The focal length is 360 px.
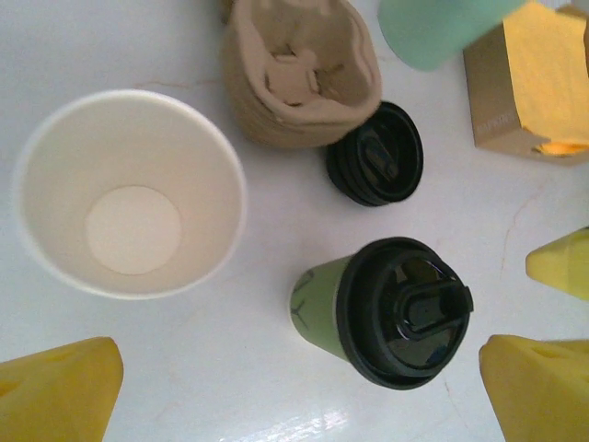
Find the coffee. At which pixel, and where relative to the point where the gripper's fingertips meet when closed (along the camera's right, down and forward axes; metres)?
(386, 308), offset (0.049, 0.013, 0.104)

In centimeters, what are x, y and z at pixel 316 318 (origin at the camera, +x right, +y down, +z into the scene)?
(1.4, 6.5, 24.0)

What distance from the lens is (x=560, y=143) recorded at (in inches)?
17.81

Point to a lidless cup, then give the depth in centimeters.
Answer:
[129,193], 24.5 centimeters

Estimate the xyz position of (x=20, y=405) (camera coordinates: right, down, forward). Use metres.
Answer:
(-0.048, 0.032, 0.063)

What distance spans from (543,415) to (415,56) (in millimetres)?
407

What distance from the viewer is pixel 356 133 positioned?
0.971 ft

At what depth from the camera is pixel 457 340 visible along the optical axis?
8.46 inches

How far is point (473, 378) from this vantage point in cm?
37.5

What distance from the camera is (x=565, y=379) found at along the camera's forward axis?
0.067 metres

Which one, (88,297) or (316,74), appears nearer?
(88,297)

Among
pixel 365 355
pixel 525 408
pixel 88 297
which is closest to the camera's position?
pixel 525 408

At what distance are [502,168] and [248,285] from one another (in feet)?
1.199

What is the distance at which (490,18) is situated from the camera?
1.138ft

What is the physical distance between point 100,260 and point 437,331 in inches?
8.51

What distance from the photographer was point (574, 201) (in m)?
0.517

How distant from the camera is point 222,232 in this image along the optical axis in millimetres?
179

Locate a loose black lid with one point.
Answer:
(375, 155)

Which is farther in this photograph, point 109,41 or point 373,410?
point 373,410

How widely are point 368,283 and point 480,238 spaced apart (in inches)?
10.95
